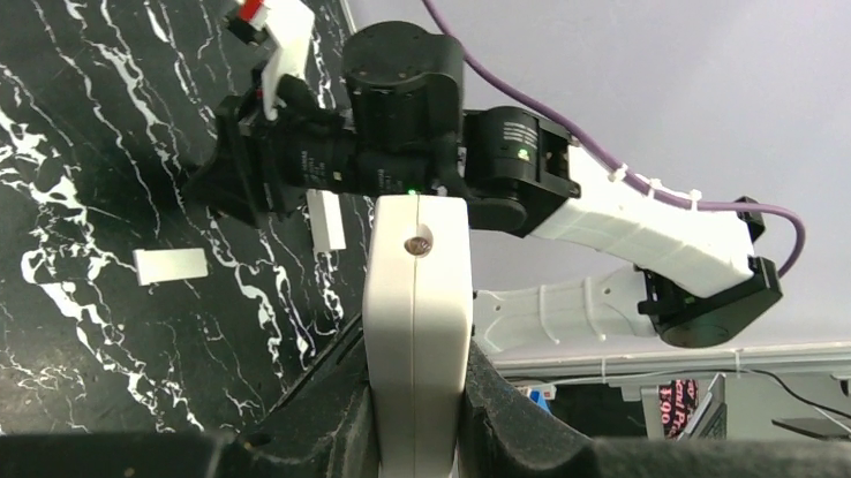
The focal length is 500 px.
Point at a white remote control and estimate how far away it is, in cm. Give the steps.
Location: (413, 278)
Endpoints: (369, 374), (465, 374)
Size in the image = 465 − 369 = 96 px
Real size ≈ 1.9 cm
Distance from the camera = focal length × real size ÷ size in the image = 500 × 1.9 ÷ 96 = 9.9 cm
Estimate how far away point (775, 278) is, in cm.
39.3
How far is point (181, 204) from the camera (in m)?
0.407
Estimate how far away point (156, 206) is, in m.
0.386
